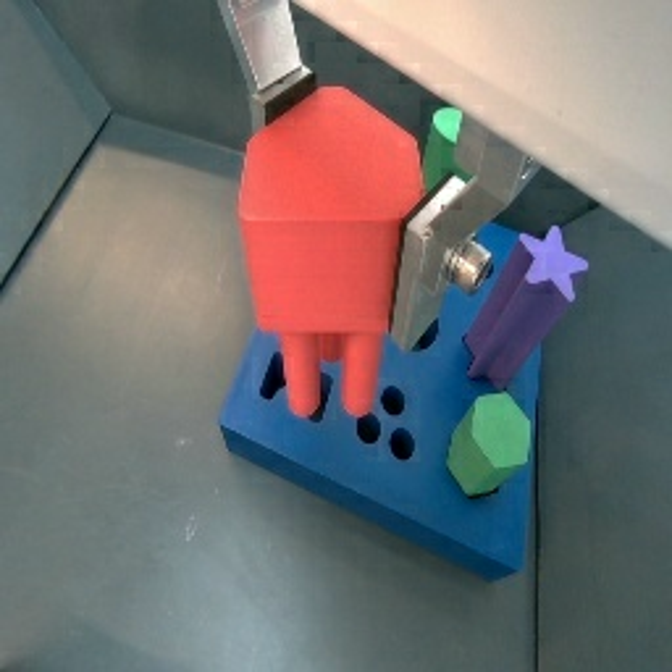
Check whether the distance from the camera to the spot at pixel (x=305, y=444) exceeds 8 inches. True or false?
True

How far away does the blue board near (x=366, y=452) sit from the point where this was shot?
11.9 inches

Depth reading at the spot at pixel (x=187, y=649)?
11.5 inches

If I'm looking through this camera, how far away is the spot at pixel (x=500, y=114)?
2.8 inches

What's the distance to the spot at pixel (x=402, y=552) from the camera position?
12.8 inches

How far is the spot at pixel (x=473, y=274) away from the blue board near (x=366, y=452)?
8.3 inches

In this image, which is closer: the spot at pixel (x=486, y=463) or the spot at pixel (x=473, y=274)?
The spot at pixel (x=473, y=274)

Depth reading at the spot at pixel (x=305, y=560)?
12.5 inches

